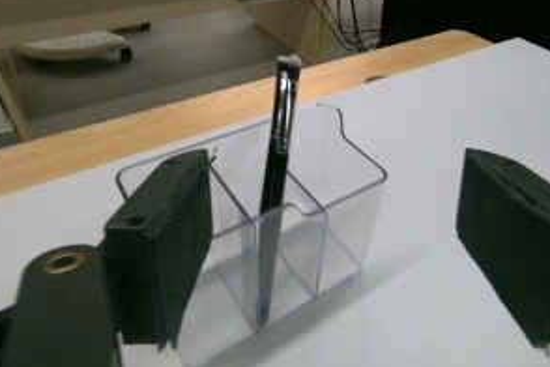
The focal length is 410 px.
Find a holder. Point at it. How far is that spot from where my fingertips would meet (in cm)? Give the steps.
Where the fingertips would meet: at (331, 176), depth ≈ 11.2 cm
Holder: at (324, 214), depth ≈ 20.1 cm
Ahead = object depth − fingertip depth = 20.1 − 11.2 = 8.9 cm
Right of the fingertips ≈ 0.5 cm
Down from the fingertips ≈ 2.4 cm
Straight-line distance = √(ahead² + right² + down²) = √(8.9² + 0.5² + 2.4²) = 9.2 cm
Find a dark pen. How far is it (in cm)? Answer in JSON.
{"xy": [289, 64], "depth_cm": 21.7}
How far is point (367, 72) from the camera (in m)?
0.536
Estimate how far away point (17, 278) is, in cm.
25.6
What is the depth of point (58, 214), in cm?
29.8
